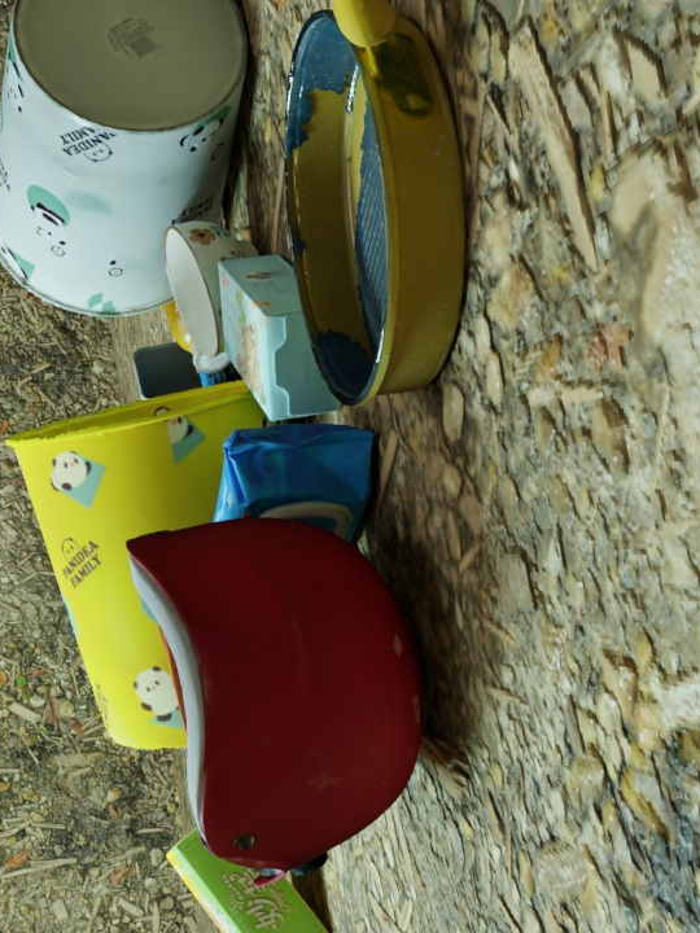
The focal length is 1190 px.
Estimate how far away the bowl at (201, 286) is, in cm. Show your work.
Edges: (210, 222), (210, 370)
True size: about 12.3 cm
Size in the image = 370 - 222 = 148 px
Depth = focal length * true size / size in the image = 1190 * 12.3 / 148 = 98.9 cm
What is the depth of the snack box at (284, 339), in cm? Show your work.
Edges: (241, 258), (297, 418)
True size: about 12.1 cm
Size in the image = sqrt((297 - 241)^2 + (418 - 258)^2) = 170 px
Depth = focal length * true size / size in the image = 1190 * 12.1 / 170 = 84.7 cm
